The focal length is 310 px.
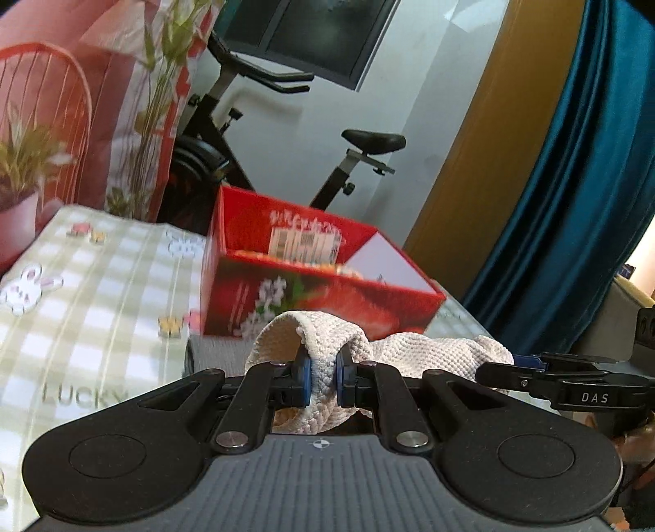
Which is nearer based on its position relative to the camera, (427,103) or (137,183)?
(137,183)

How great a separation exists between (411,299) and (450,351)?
0.194m

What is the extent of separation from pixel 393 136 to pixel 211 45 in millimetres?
748

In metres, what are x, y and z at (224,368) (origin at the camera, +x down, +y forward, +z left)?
(0.091, 0.279, 0.096)

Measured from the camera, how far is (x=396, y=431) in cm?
6.2

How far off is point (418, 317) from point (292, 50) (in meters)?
1.468

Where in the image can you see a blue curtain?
(573, 184)

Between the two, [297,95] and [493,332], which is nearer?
[493,332]

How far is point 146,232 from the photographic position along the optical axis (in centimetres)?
49.6

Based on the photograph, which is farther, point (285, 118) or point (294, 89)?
point (285, 118)

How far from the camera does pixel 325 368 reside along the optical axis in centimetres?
11.4

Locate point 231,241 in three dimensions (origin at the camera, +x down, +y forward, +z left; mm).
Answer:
(-59, 504, 156)

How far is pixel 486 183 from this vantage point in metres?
0.858

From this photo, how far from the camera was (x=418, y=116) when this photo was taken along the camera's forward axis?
1206 millimetres

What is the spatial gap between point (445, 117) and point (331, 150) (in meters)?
0.568

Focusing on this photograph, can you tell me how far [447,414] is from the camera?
6.9cm

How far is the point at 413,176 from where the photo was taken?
45.61 inches

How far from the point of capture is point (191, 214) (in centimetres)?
114.5
